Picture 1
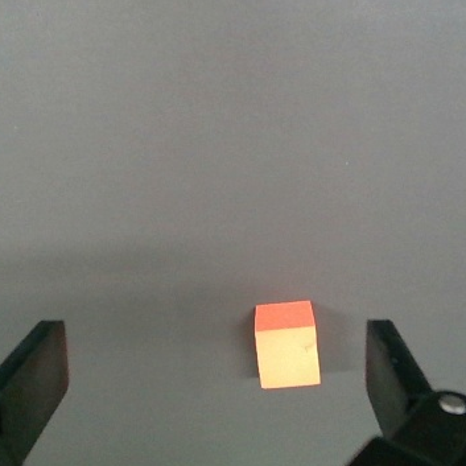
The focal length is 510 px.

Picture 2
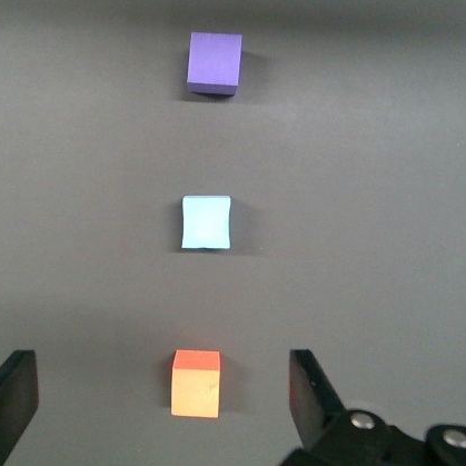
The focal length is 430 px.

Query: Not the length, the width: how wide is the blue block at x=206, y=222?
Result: roughly 6.5 cm
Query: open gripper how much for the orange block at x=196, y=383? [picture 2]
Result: roughly 6.2 cm
